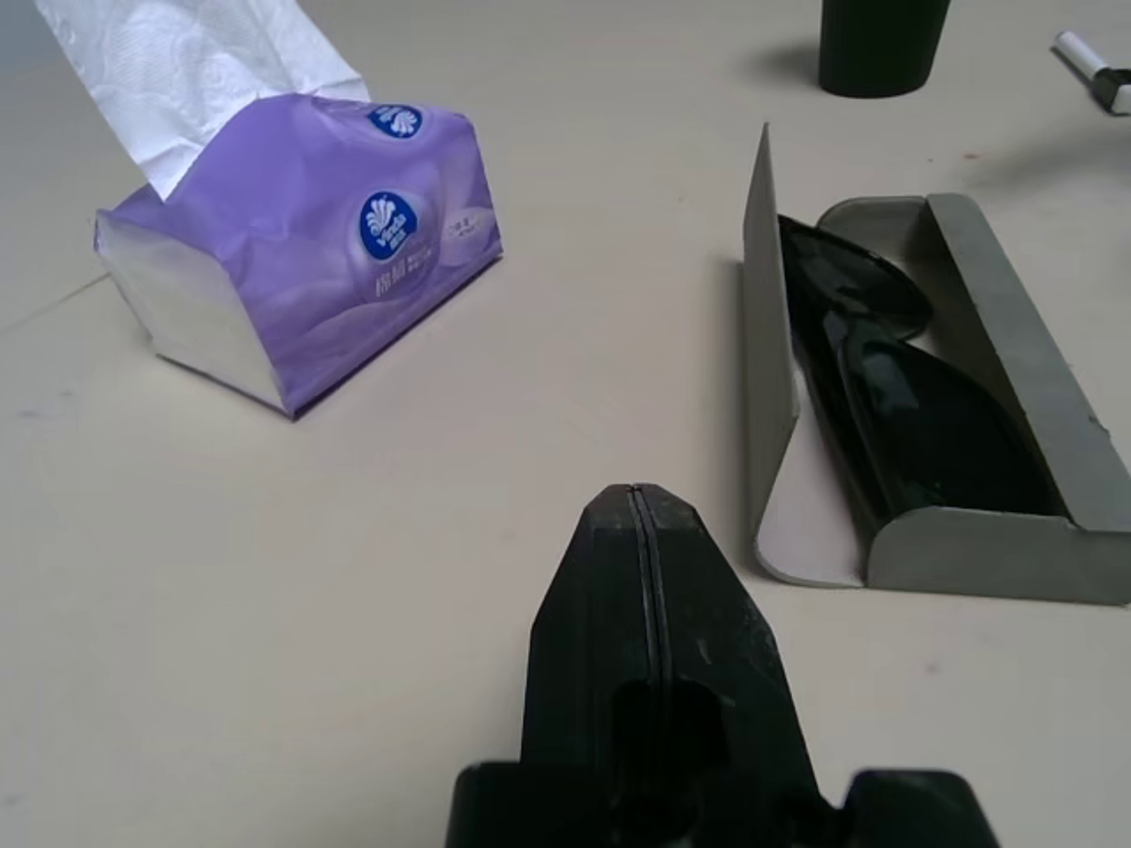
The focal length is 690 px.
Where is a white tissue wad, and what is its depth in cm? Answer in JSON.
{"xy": [170, 69], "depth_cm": 21.8}
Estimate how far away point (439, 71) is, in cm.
53.0
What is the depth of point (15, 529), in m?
0.22
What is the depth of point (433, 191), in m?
0.26
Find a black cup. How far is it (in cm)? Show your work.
Pixel: (877, 43)
Edges: (820, 48), (935, 48)
Size in the image = 935 - 820 = 115 px
True size ≈ 5.9 cm
Distance from the camera = focal length * true size / size in the image = 690 * 5.9 / 115 = 35.4 cm
